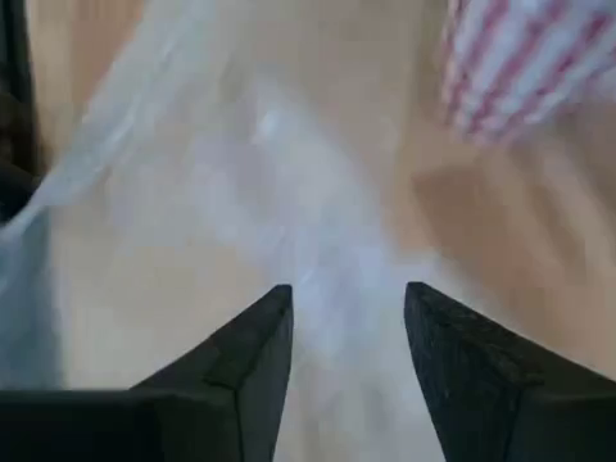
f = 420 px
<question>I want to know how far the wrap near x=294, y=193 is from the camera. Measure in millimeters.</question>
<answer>about 215 mm</answer>
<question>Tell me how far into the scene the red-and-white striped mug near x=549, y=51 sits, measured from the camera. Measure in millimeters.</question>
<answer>about 154 mm</answer>
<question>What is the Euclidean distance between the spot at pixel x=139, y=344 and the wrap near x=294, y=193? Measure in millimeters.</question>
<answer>about 103 mm</answer>
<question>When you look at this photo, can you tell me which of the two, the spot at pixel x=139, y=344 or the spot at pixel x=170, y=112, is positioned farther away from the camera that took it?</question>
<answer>the spot at pixel x=170, y=112</answer>
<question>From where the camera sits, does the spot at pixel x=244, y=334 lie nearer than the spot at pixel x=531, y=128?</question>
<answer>yes</answer>
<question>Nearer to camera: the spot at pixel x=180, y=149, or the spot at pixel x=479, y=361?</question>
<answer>the spot at pixel x=479, y=361</answer>
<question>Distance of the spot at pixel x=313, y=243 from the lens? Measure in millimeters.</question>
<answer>about 206 mm</answer>
